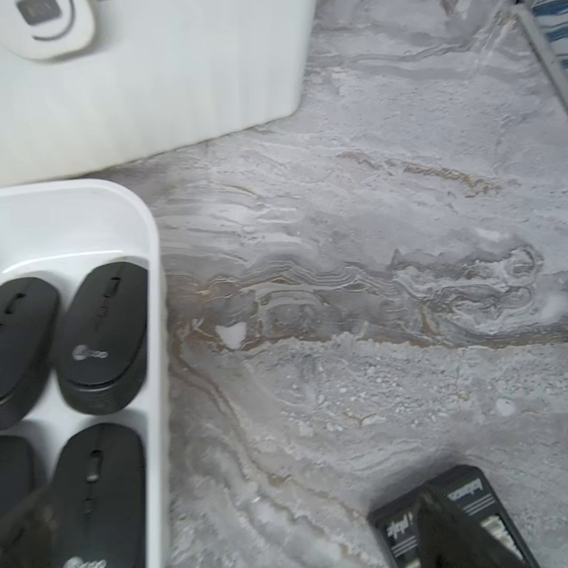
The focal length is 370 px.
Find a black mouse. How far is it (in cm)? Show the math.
Location: (101, 337)
Endpoints: (98, 414), (101, 266)
Size in the image = sqrt((101 - 98)^2 + (414 - 266)^2) = 148 px
Real size ≈ 9.4 cm
Depth = focal length * real size / size in the image = 370 * 9.4 / 148 = 23.5 cm
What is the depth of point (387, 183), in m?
0.294
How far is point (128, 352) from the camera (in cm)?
22.4
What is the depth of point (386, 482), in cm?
22.2
